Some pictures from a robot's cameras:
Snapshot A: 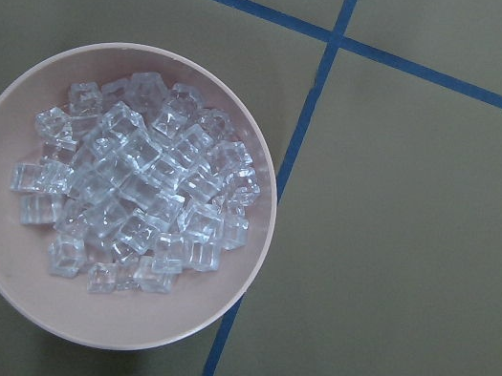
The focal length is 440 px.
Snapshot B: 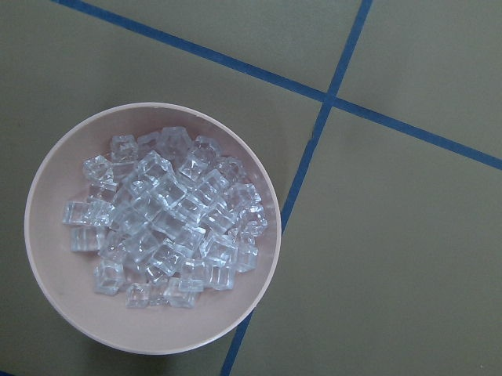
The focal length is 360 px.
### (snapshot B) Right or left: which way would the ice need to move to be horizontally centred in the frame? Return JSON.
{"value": "right"}

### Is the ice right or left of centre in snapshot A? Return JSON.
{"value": "left"}

